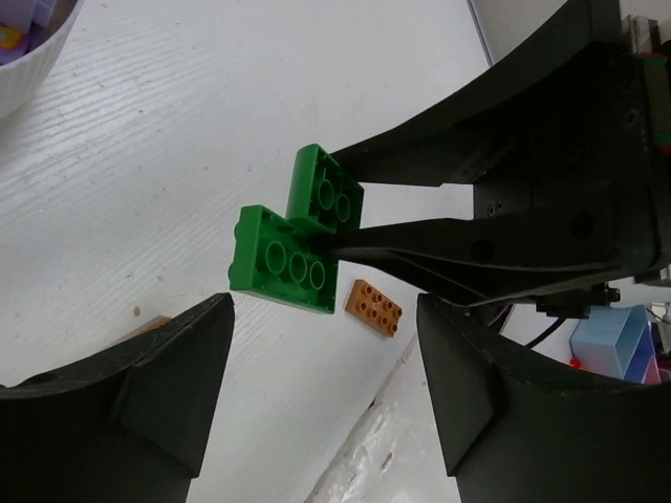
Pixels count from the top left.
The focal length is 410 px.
Input: How far does the camera sit from the orange-brown lego at 374,307?
Output: The orange-brown lego at 374,307 sits about 384 millimetres away.
Input: Tell me how far into the scene the spot at 426,119 sits, measured from the camera.
Output: It's roughly 158 millimetres from the lens.
Input: How far does the camera sit from the spot at 261,162?
Output: I'd estimate 318 millimetres.
Input: What distance separates the spot at 482,369 from the camera?
Output: The spot at 482,369 sits about 79 millimetres away.
Input: how far away is the spot at 289,328 from the camera in this shot
Output: I'd estimate 329 millimetres.
Input: Could you estimate how far the spot at 246,226 is from the camera?
Output: Maybe 151 millimetres.
Input: What's the camera depth reading for the spot at 439,334?
Output: Somewhere near 112 millimetres.
Input: What's the distance to the spot at 341,111 from the camera position?
Output: Approximately 379 millimetres.
